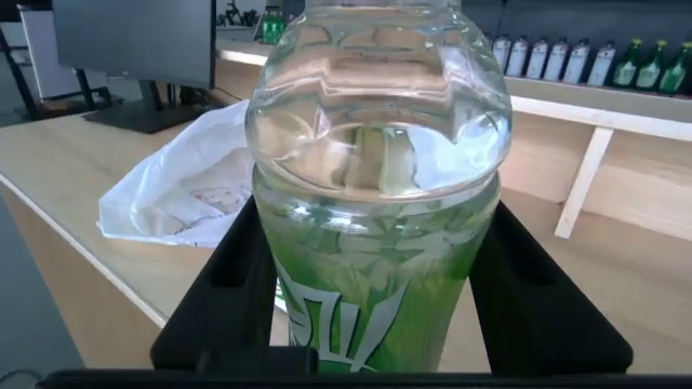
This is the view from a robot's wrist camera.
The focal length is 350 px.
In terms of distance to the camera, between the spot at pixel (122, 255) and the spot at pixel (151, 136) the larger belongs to the spot at pixel (151, 136).
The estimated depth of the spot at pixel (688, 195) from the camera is 46.8 centimetres.
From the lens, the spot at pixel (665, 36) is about 154.8 centimetres away.
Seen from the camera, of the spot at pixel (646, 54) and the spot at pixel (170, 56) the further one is the spot at pixel (646, 54).
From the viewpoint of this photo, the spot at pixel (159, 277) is 39.3 centimetres away.
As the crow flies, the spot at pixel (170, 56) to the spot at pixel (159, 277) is 59.4 centimetres.
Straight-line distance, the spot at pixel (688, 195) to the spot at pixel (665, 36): 160.6 centimetres.
